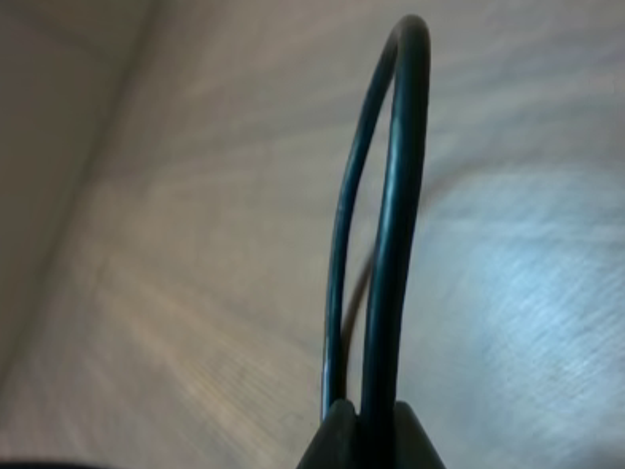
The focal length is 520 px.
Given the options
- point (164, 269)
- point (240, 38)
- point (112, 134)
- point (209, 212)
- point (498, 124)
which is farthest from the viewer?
point (112, 134)

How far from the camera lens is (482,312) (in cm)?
13.5

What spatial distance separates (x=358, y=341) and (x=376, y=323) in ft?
0.30

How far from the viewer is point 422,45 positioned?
83 mm

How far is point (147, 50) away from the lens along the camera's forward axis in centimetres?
64.0

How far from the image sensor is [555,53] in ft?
0.47

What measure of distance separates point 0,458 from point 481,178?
0.58 metres

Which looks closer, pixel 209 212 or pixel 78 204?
pixel 209 212

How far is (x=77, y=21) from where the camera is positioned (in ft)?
2.18

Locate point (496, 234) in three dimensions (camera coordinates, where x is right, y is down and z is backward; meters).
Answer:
(0.052, 0.000, -0.139)

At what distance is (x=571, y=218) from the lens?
122 mm

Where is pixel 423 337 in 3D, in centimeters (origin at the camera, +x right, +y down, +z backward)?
(3.3, 3.1, -14.9)

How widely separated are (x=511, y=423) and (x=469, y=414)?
1.2 cm

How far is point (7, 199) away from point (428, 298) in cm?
63.9

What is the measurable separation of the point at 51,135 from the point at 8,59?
93 mm

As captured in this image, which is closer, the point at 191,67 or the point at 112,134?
the point at 191,67

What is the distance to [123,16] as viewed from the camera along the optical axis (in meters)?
0.69

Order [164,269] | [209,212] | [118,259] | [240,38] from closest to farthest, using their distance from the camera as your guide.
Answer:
[209,212] < [164,269] < [240,38] < [118,259]

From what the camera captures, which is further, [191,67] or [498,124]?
[191,67]

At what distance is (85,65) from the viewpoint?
2.213ft

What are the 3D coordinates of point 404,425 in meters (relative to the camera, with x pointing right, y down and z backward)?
(0.014, 0.030, -0.078)

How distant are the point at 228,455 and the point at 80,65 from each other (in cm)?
60.0

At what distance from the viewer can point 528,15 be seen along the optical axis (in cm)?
15.7
